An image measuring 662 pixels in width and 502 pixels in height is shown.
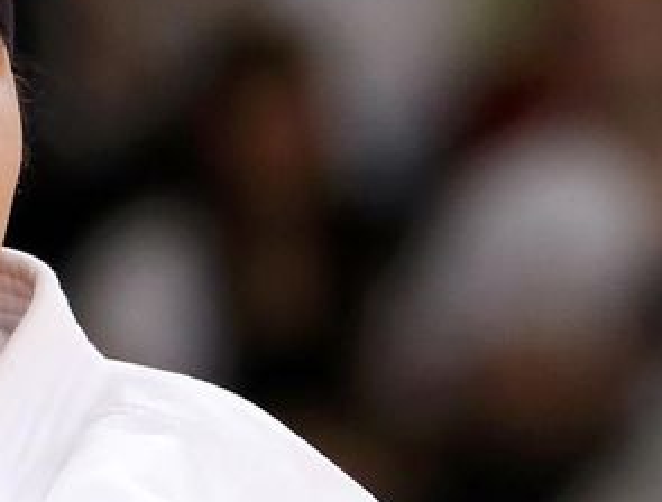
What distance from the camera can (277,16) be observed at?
13496 millimetres

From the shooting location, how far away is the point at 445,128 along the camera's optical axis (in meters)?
13.7

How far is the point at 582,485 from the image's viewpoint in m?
12.6

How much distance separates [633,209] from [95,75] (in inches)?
55.4

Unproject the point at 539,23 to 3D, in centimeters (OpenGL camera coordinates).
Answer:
(44, 48, -1372)

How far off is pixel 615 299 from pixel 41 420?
6.78 metres

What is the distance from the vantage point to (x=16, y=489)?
6018 mm

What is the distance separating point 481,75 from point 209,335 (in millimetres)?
1390

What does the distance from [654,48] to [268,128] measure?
2.95 feet

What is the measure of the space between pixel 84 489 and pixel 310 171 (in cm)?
699

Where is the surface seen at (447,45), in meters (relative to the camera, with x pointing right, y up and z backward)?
(0.25, 0.44, -13.90)

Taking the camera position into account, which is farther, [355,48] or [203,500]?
[355,48]

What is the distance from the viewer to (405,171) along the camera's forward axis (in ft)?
44.9

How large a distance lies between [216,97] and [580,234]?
78 cm

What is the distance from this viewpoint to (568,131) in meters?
13.3

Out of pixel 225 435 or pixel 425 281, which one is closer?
pixel 225 435

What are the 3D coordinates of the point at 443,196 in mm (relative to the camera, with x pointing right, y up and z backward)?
(231, 113, -13406)

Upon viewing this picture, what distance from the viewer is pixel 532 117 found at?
13544 millimetres

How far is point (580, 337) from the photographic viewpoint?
12854 mm

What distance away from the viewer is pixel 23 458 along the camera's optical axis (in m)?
6.08
